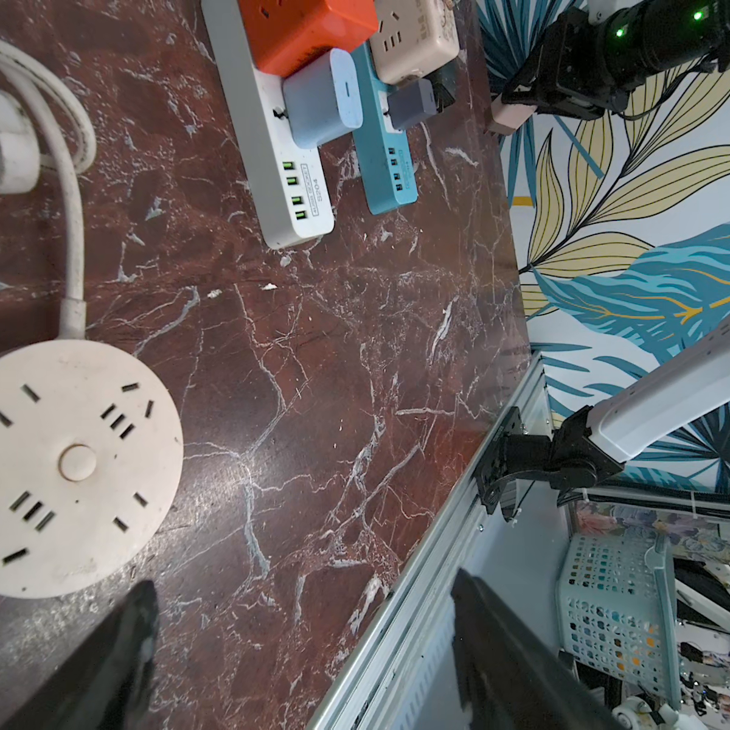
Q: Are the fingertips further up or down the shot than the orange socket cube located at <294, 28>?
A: Down
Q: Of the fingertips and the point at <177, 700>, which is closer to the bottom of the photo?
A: The point at <177, 700>
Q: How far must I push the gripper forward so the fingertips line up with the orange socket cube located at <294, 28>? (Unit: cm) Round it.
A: Around 23cm
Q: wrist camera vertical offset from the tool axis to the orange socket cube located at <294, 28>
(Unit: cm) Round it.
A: 14cm up
